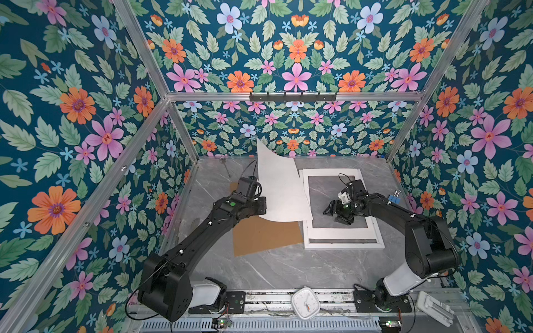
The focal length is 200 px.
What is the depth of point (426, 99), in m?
0.94
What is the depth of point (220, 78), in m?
0.89
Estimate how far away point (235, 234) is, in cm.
93.4
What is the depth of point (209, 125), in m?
1.09
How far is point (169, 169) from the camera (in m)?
1.02
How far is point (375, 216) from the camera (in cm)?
64.7
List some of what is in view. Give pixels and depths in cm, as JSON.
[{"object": "white square clock", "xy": [305, 303], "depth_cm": 72.0}, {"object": "white plastic holder", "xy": [441, 312], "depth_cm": 71.2}]
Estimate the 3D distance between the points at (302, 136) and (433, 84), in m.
0.63
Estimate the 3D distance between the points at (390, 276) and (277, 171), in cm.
69.1
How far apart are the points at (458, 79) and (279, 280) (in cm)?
104.8
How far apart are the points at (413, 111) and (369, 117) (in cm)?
20.0
